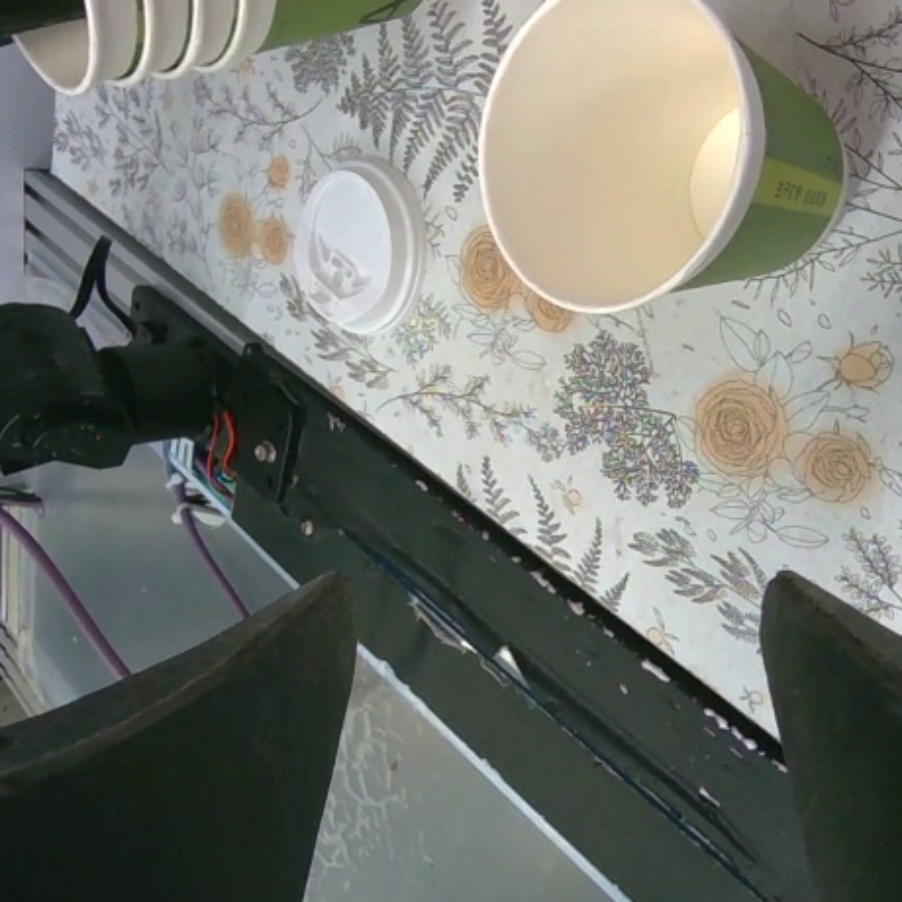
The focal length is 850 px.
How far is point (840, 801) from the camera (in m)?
0.11
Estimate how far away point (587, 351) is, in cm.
37.9
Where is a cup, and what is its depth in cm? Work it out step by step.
Location: (659, 148)
Opposite edges: (481, 156), (842, 156)
Span in pixels = 842 − 481 = 361 px
True span ≈ 11.5 cm
Distance from the camera = focal length × true span ÷ span in pixels = 850 × 11.5 ÷ 361 = 27.1 cm
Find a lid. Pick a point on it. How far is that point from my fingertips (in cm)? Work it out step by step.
Where the fingertips would meet: at (556, 584), depth ≈ 14.9 cm
Lid: at (365, 220), depth ≈ 43.2 cm
Ahead = object depth − fingertip depth = 43.2 − 14.9 = 28.3 cm
Right of the fingertips ≈ -9.9 cm
Down from the fingertips ≈ -15.1 cm
Straight-line distance = √(ahead² + right² + down²) = √(28.3² + (-9.9)² + (-15.1)²) = 33.6 cm
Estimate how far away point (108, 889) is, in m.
0.07
